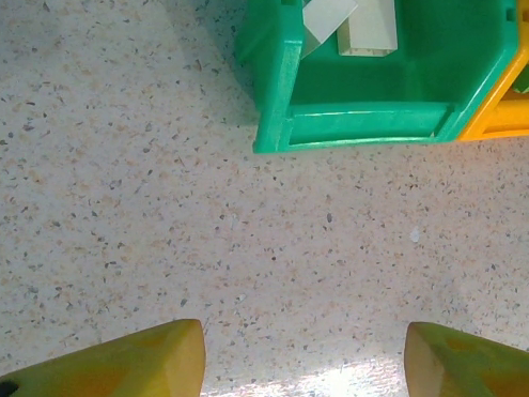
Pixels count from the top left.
What is the lateral distance, with direction, from the gripper tips to the green bin at <416, 94> in centimetres? Roughly is fine. Answer in JSON. Count right as positive.
Answer:
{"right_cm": 7}
Along the approach vector, what's the offset from the TCP to the green bin at <416, 94> in centimetres? Roughly is fine. Answer in JSON.
Answer:
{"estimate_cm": 19}
To aim straight at the green bin at <416, 94>, how far up or down in the gripper's own frame should the gripper travel in centimetres? Roughly is fine. Answer in JSON. Positive means up.
Answer:
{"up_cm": 1}
